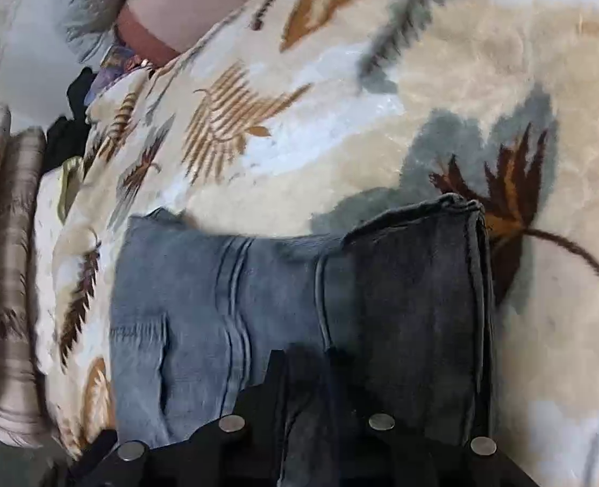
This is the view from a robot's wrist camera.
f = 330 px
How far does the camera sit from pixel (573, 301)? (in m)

I'd estimate 0.089m.

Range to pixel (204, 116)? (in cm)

Close to 31.2cm.

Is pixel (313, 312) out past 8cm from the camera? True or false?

True

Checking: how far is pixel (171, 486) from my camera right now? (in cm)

5.8cm.

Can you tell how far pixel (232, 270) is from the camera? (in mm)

About 145mm from the camera.

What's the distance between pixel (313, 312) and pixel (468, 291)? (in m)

Just about 0.056m.

